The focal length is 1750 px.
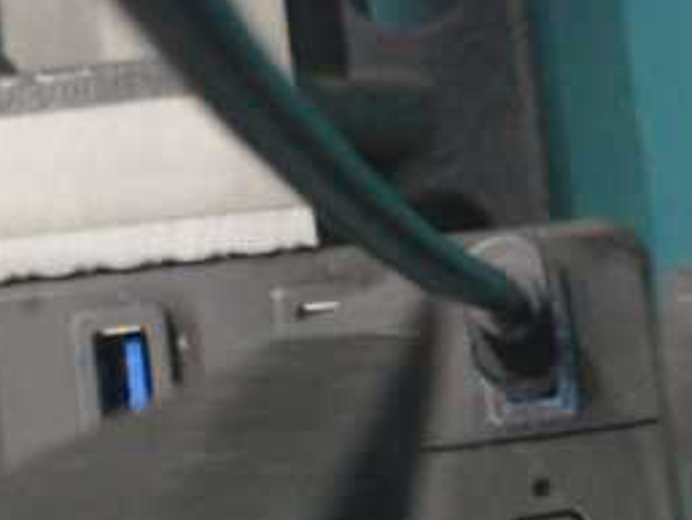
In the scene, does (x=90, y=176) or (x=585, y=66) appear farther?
(x=585, y=66)

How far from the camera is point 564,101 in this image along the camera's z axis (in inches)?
9.50

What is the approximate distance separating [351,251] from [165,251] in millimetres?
19

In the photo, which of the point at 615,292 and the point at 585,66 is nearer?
the point at 615,292

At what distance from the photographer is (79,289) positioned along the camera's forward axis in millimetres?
185

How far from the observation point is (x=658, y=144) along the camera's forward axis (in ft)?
0.792

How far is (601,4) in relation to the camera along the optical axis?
9.57 inches

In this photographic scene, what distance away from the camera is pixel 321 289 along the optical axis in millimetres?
185

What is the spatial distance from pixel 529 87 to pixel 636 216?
25 millimetres

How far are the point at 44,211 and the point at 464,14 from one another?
7.2 cm

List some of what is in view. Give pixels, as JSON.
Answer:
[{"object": "USB", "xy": [515, 327]}]

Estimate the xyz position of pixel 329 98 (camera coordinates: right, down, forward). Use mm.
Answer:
(-2, -20, 218)

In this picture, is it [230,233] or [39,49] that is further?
[39,49]

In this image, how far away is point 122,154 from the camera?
0.611 ft

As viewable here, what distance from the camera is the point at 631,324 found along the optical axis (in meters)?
0.183

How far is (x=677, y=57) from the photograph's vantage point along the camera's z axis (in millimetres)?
242

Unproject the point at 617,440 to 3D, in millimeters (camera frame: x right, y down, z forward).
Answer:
(29, 19, 183)

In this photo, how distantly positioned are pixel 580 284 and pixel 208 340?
3.9 centimetres
